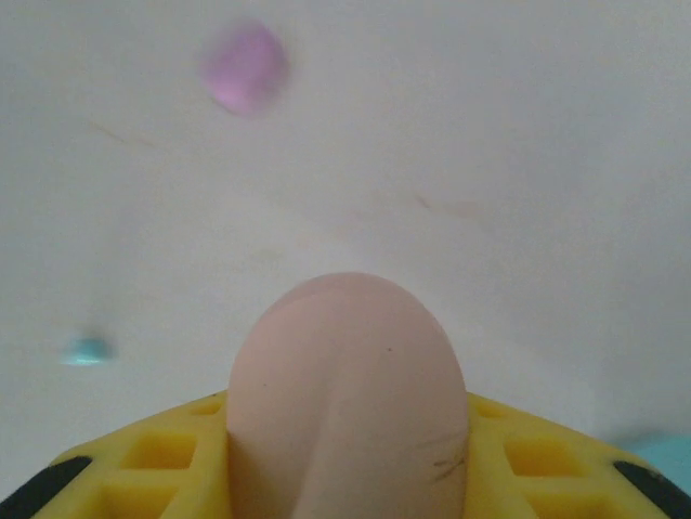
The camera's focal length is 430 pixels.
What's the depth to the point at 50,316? 27cm
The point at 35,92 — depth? 33cm
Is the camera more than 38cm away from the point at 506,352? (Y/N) N
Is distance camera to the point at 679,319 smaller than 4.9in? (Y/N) N
